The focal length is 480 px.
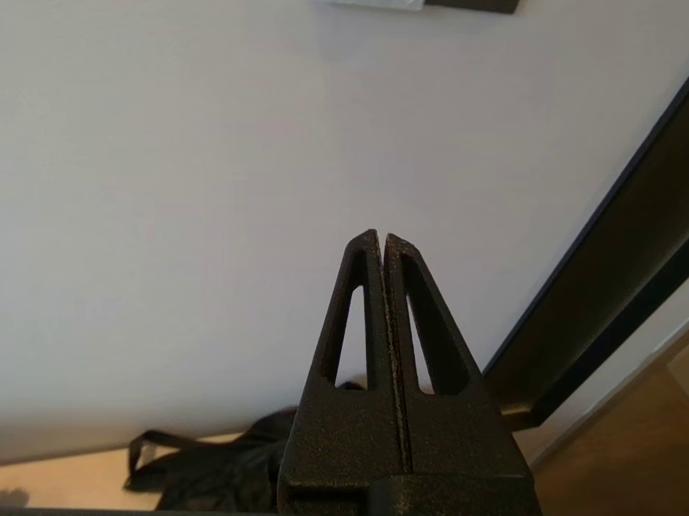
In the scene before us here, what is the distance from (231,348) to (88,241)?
0.811 feet

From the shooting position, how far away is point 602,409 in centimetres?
113.7

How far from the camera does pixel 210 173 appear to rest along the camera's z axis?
0.436 meters

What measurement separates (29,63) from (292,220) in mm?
257

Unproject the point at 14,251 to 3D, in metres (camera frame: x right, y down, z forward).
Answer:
(-0.313, -0.006, 0.444)

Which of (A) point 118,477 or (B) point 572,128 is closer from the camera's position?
(B) point 572,128

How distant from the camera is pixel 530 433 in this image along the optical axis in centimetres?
117.7

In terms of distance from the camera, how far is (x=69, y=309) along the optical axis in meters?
0.514

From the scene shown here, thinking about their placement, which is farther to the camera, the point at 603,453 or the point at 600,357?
the point at 603,453

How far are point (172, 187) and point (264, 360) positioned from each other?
1.066ft

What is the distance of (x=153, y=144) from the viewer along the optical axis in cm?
40.1

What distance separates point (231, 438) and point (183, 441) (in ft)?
0.324

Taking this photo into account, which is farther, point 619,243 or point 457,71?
point 619,243

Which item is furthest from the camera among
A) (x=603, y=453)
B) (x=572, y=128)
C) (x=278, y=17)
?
(x=603, y=453)

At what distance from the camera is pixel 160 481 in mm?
692

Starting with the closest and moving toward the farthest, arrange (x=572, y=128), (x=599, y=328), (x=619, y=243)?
1. (x=572, y=128)
2. (x=619, y=243)
3. (x=599, y=328)

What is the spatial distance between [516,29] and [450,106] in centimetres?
8.2

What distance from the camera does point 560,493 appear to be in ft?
4.893

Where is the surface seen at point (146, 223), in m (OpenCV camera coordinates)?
(-0.193, -0.033, 0.459)

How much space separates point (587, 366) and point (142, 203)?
3.023 feet

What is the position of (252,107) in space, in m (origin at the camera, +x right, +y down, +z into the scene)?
(-0.078, -0.126, 0.400)

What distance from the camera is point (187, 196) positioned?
44.7cm

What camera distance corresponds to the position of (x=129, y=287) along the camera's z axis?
1.682 feet
